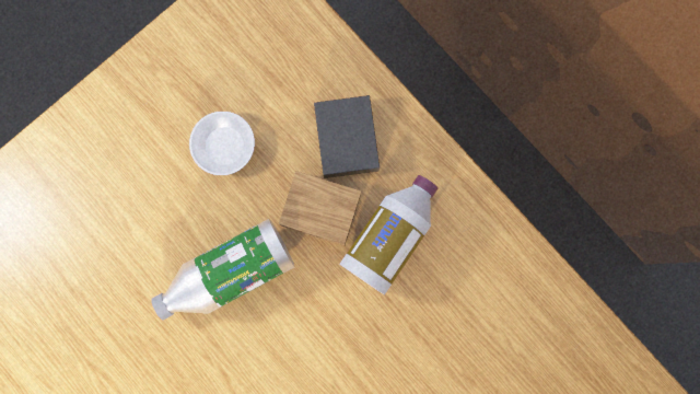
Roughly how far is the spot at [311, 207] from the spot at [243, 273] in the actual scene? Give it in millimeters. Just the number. 113
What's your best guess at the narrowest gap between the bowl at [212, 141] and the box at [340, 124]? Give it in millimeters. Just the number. 80
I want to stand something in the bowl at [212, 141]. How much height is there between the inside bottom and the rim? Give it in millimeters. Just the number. 19
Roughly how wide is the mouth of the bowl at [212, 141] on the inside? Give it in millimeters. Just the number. 77
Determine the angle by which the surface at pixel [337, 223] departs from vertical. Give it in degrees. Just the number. 90
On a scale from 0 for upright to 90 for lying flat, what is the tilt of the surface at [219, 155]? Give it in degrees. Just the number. 90
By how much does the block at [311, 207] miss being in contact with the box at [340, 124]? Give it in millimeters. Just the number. 6
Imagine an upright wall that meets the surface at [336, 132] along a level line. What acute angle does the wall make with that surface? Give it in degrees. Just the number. 90
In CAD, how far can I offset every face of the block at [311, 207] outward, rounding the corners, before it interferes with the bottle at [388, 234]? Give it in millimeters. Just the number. 8
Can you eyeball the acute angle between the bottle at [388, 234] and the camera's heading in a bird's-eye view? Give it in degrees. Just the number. 35
